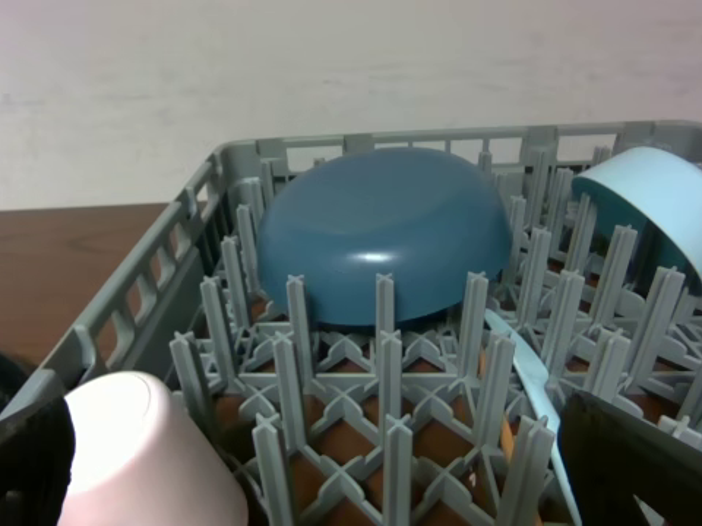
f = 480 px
- the surface at (88, 113) compared to the surface at (669, 481), nearer: the surface at (669, 481)
- the surface at (364, 330) depth from viewpoint: 13.4 inches
- the surface at (108, 443) depth: 6.6 inches
- farther target (the surface at (546, 100), the surface at (361, 310)): the surface at (546, 100)
